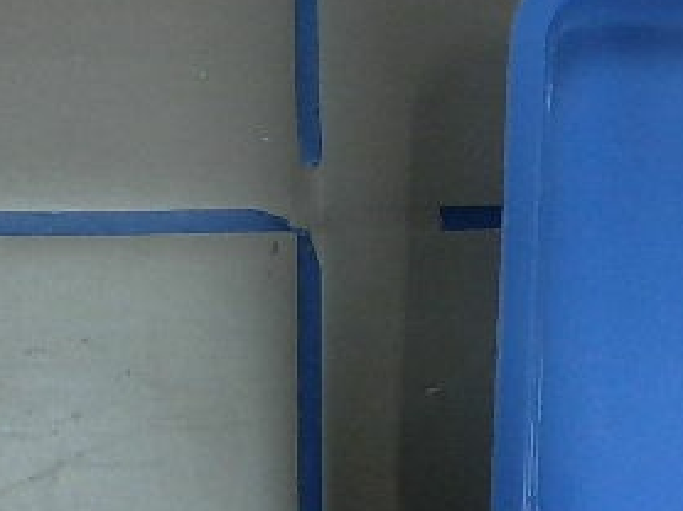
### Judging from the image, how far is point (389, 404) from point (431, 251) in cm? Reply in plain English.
The actual distance between point (389, 404) and point (431, 251) is close to 6.8 cm.

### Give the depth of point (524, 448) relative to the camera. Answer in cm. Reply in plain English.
The depth at point (524, 448) is 46.8 cm.

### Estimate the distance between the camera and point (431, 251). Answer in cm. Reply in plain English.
Along the camera's viewing axis, point (431, 251) is 49.2 cm out.

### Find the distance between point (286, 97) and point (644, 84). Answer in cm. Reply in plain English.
The actual distance between point (286, 97) and point (644, 84) is close to 15.2 cm.

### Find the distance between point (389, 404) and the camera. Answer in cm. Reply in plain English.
The distance between the lens and point (389, 404) is 49.5 cm.

